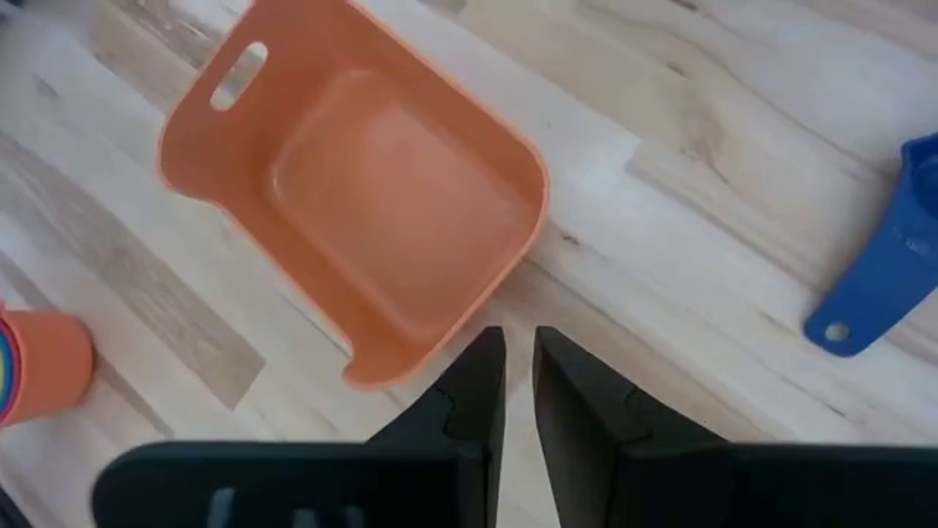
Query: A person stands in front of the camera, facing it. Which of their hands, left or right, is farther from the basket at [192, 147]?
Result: left
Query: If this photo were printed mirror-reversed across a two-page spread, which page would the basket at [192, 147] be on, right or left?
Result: right
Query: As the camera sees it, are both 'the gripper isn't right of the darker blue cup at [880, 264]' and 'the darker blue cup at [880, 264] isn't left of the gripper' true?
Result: yes
